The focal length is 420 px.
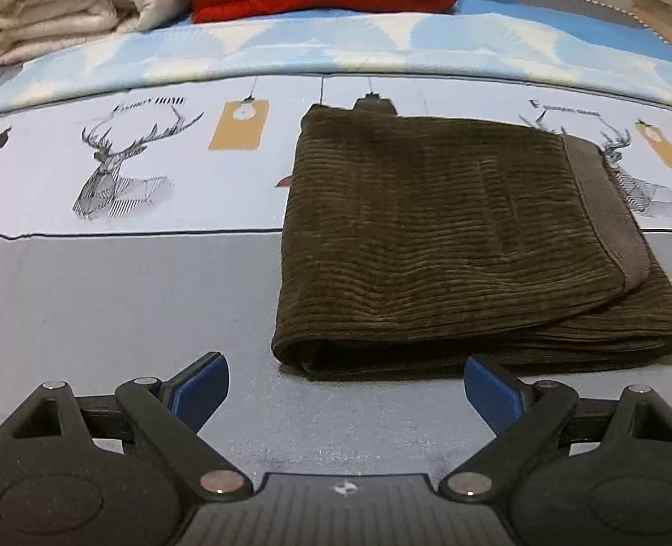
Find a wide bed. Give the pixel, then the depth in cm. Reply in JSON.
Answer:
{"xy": [77, 309], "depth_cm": 31.3}

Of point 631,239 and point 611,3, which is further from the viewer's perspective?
point 611,3

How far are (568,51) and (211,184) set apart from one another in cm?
73.4

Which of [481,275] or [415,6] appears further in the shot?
[415,6]

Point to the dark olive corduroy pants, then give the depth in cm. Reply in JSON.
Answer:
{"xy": [445, 241], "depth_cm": 29.8}

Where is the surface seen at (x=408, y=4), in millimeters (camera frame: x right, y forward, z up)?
(144, 723, 548)

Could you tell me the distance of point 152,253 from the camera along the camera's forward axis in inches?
13.88

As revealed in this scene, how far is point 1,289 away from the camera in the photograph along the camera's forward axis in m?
0.32

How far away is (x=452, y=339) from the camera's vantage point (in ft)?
0.82

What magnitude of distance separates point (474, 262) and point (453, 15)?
2.248ft

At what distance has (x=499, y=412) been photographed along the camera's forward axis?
0.10 meters

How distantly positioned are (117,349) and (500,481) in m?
0.30

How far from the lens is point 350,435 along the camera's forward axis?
253 millimetres

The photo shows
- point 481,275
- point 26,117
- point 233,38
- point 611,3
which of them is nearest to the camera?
point 481,275

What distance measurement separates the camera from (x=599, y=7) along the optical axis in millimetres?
981

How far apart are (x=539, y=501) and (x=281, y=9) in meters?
0.90

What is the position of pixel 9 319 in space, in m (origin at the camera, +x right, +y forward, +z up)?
(-0.305, 0.302, -0.047)

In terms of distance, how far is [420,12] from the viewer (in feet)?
2.41

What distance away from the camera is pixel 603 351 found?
252mm
